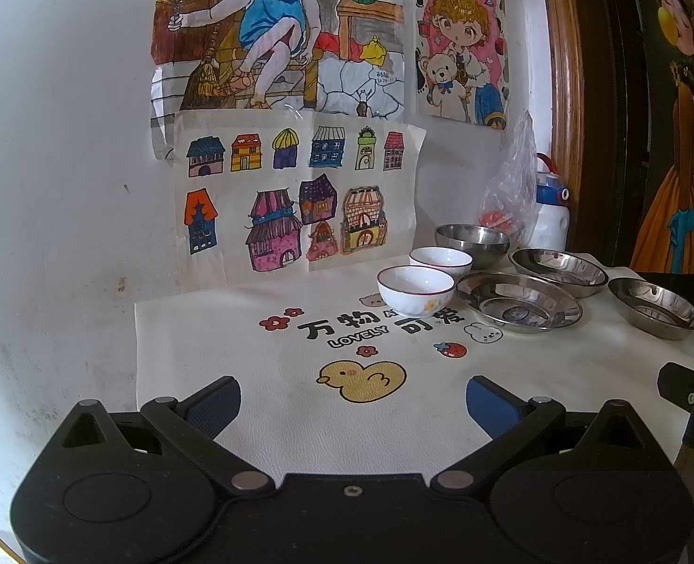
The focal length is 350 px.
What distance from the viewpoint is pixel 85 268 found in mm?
358

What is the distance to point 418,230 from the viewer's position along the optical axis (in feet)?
2.003

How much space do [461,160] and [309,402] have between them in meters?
0.537

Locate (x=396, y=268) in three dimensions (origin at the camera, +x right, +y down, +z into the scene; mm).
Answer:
(61, -17, 428)

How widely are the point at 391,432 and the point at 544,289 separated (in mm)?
314

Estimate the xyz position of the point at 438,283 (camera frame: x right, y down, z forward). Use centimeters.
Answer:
(11.0, 0.1, 41.3)

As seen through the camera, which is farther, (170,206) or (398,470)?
(170,206)

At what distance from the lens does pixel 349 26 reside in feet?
1.384

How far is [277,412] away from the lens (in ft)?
0.799

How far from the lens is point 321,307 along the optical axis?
0.409m

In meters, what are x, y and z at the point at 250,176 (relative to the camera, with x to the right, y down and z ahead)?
(-0.127, -0.140, 0.437)

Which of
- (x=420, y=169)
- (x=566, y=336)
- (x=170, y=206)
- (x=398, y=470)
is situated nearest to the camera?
(x=398, y=470)

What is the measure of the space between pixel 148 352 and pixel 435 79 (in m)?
0.592

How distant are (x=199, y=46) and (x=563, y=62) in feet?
2.303

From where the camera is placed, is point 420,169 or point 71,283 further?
point 420,169

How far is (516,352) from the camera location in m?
0.314

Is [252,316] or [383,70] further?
[383,70]

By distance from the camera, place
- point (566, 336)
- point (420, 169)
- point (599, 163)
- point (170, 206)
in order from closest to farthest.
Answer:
point (566, 336)
point (170, 206)
point (420, 169)
point (599, 163)

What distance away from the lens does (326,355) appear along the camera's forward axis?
12.51 inches

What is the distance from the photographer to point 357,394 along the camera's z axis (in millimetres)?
266

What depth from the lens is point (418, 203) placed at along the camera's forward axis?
591 millimetres

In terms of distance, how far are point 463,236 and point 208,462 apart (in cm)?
57.0

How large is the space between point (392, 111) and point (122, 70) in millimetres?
400
